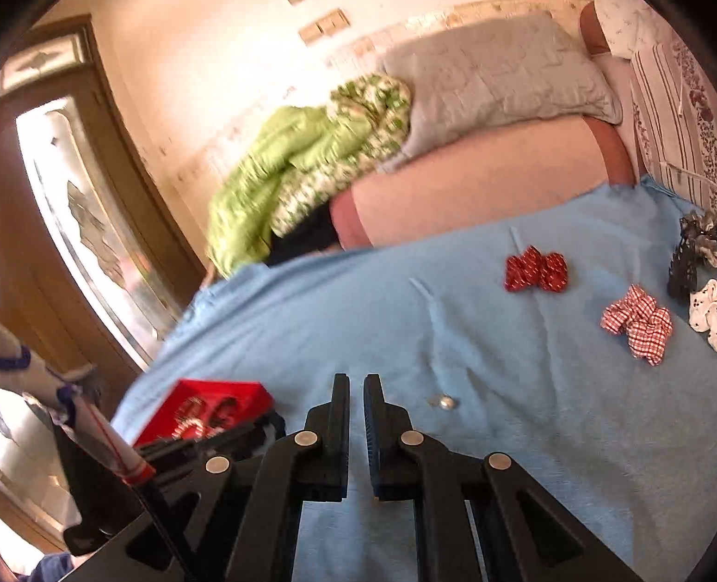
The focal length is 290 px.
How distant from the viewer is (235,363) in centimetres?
47.5

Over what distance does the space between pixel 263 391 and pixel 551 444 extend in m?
0.33

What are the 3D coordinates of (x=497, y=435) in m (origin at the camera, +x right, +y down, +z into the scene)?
(0.116, 0.118, 0.192)

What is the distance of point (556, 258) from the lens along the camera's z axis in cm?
29.9

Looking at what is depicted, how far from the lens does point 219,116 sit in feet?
2.94

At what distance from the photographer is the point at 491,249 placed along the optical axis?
1.456ft

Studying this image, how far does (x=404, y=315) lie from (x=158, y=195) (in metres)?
1.34

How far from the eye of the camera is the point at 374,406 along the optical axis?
9.2cm

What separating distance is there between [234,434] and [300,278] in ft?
1.72

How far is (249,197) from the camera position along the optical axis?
78.3 centimetres

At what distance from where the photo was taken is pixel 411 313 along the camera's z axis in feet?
1.29

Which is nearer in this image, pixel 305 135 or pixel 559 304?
pixel 559 304

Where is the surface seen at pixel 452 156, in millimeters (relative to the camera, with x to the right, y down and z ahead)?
(211, -305, 560)

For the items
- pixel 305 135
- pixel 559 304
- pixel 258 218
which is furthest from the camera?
pixel 258 218

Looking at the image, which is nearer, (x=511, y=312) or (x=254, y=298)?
(x=511, y=312)

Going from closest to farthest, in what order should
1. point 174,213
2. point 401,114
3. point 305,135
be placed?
point 401,114 → point 305,135 → point 174,213

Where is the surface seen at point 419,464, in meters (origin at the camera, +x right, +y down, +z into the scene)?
(0.017, 0.047, 0.066)

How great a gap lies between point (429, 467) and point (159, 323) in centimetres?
132.6

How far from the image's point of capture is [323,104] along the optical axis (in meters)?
0.72

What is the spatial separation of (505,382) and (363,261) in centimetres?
44.4

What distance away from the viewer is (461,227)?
0.59 m

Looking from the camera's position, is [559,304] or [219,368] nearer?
[559,304]

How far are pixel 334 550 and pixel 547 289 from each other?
0.35 metres
